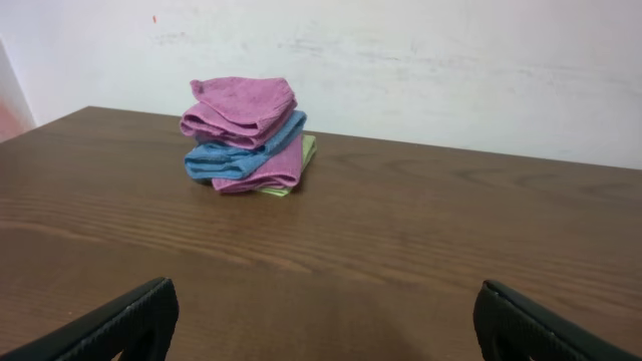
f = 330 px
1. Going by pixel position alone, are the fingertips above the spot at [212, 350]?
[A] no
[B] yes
[B]
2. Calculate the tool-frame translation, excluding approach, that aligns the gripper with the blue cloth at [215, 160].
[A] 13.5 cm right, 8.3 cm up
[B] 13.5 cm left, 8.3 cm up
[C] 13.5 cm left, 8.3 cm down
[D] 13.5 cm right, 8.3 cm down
[C]
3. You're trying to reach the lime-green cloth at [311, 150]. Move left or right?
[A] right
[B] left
[B]
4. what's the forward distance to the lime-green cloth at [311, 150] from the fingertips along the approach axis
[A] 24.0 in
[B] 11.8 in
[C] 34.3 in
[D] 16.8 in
[D]
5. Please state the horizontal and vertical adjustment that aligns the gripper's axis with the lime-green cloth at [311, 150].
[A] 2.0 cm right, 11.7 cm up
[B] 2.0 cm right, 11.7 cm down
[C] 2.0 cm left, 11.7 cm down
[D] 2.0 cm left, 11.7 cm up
[C]
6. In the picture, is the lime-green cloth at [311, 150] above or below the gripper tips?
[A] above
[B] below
[A]
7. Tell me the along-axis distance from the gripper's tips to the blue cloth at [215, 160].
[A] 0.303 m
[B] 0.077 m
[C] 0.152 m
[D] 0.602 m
[A]
